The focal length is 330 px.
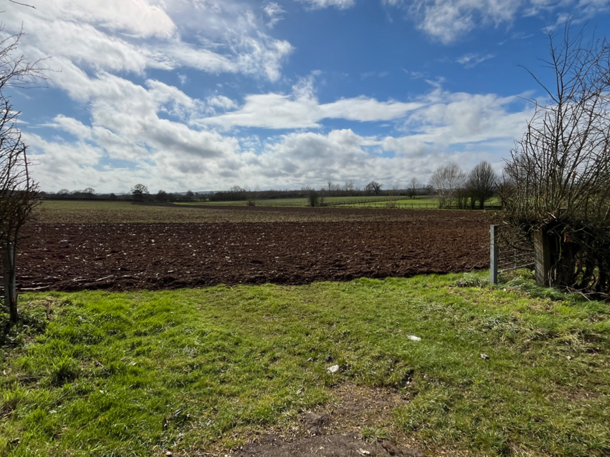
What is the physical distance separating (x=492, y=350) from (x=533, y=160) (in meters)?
5.05

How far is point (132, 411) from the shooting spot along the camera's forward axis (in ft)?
11.3

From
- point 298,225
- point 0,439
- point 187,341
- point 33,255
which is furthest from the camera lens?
point 298,225

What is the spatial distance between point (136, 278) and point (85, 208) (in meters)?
52.0

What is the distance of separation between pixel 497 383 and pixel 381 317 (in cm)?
260

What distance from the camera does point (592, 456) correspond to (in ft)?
9.01

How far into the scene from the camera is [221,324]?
617 centimetres

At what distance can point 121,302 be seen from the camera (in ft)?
23.3

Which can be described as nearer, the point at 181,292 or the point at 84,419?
the point at 84,419

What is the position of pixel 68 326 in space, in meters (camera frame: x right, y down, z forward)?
(-3.96, 1.64, 5.48)

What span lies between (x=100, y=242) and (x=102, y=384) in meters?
15.9

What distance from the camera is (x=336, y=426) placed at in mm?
3319

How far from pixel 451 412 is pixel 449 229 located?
21321 mm

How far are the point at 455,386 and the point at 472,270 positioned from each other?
7458mm

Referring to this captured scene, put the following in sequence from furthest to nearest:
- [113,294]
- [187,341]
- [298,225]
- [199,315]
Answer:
[298,225], [113,294], [199,315], [187,341]

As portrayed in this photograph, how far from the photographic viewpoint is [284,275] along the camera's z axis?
400 inches

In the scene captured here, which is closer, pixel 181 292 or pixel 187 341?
pixel 187 341

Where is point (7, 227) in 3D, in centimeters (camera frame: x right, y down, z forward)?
(-487, -1, 536)

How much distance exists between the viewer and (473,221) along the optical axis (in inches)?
1201

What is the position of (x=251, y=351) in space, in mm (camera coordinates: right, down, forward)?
(-821, 1894, 5017)

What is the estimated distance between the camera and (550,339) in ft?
15.8

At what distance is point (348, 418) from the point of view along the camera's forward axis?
3.44 m

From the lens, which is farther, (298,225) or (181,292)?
(298,225)
